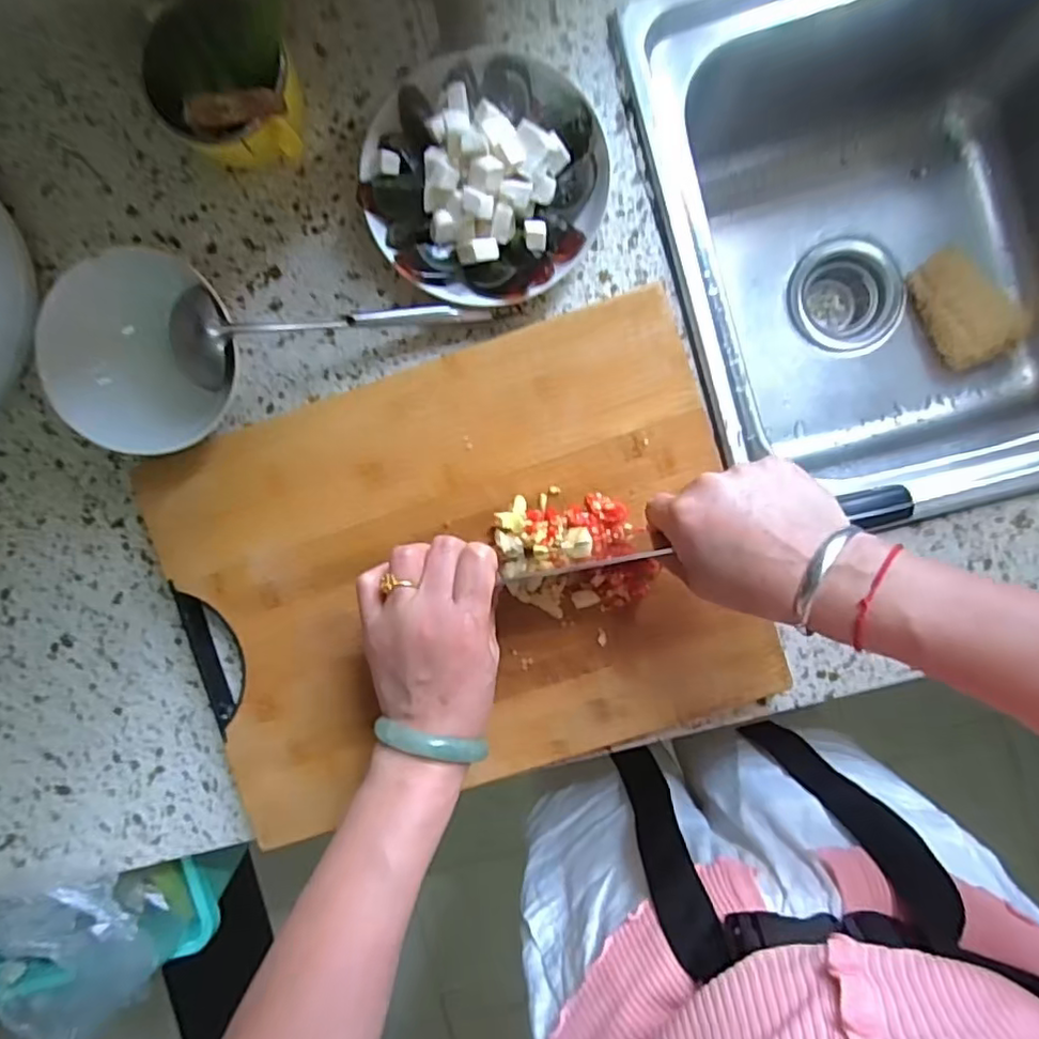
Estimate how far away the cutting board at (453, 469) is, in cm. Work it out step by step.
Edges: (172, 589), (705, 411)
Physical size ≈ 39.3 cm
Size in pixels = √((705 - 172)² + (589 - 411)²) = 562 px
Focal length ≈ 650 px
Depth = focal length · physical size / size in pixels = 650 · 39.3 / 562 = 45.5 cm
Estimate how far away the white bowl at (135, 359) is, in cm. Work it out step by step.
Edges: (137, 246), (137, 457)
Physical size ≈ 14.4 cm
Size in pixels = 457 - 246 = 211 px
Depth = focal length · physical size / size in pixels = 650 · 14.4 / 211 = 44.4 cm
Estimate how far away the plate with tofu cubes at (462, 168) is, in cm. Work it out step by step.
Edges: (481, 45), (481, 309)
Physical size ≈ 18.0 cm
Size in pixels = 309 - 45 = 264 px
Depth = focal length · physical size / size in pixels = 650 · 18.0 / 264 = 44.3 cm
